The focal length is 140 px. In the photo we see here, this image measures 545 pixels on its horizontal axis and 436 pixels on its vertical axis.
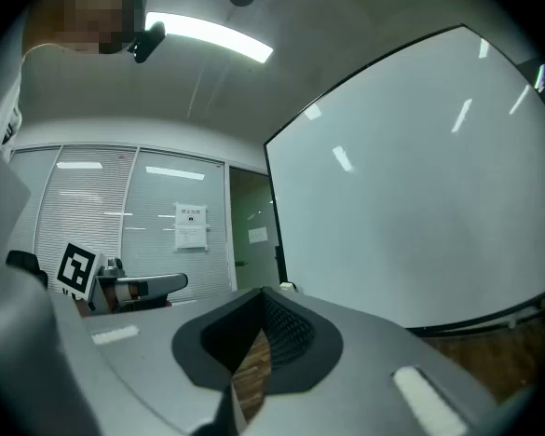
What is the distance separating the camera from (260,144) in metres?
2.262

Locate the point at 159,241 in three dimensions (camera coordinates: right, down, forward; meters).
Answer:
(-1.062, 0.219, 1.092)

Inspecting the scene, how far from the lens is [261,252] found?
74.23 inches

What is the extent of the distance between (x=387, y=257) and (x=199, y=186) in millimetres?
1695

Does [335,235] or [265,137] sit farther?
[265,137]

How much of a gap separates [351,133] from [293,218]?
386mm

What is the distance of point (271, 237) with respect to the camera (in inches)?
79.32

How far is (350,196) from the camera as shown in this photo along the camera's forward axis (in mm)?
424

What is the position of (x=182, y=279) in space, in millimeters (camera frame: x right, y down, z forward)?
(-125, 86, 163)

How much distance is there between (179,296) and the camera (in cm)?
106.7

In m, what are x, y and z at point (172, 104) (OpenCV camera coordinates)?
(-1.431, -1.690, 1.466)

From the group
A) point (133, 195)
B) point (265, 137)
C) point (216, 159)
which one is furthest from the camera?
point (265, 137)

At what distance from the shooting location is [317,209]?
512mm

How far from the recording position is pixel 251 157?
205.3cm

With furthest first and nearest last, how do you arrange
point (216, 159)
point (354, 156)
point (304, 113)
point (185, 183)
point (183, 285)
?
point (216, 159)
point (185, 183)
point (304, 113)
point (354, 156)
point (183, 285)

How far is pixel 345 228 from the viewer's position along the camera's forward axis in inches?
17.06

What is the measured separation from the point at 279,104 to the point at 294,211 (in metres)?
2.392

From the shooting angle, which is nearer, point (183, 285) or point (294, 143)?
point (183, 285)

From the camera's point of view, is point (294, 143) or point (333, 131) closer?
point (333, 131)

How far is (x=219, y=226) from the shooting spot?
1.506 metres

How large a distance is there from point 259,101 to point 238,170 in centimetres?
126.8

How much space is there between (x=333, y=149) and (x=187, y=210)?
1405 millimetres

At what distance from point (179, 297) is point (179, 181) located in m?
1.213
